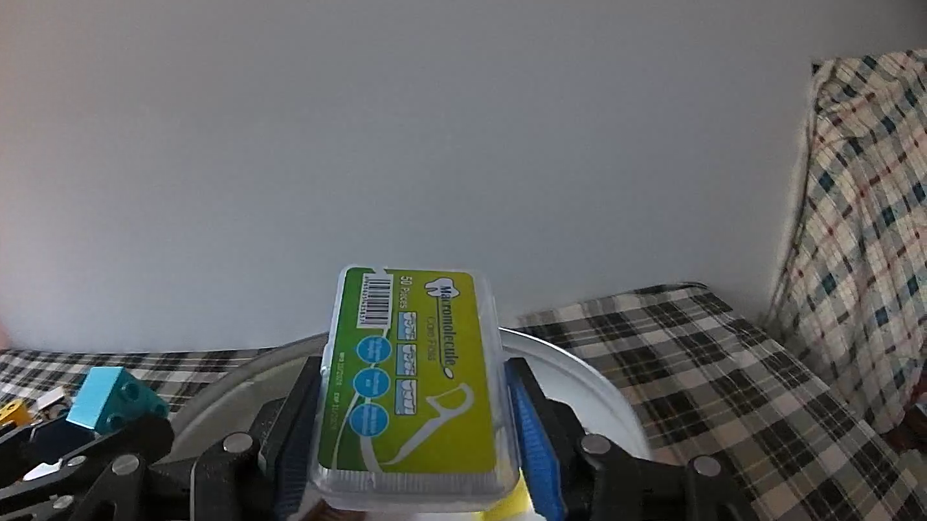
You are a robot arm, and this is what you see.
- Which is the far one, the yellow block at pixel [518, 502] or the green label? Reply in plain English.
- Between the green label and the yellow block at pixel [518, 502], the one that lies farther from the camera is the yellow block.
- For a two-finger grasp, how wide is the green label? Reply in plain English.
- The physical width of the green label comes out to 4.2 cm.
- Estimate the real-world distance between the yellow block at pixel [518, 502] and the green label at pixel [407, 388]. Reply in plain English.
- The direct distance between the yellow block at pixel [518, 502] and the green label at pixel [407, 388] works out to 14.5 cm.
